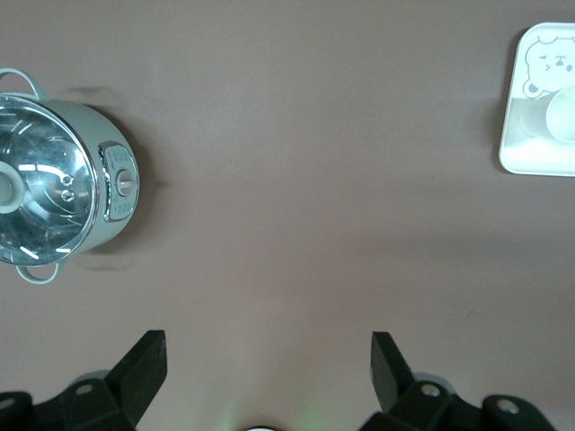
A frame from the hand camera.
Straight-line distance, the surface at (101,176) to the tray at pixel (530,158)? 65.6 cm
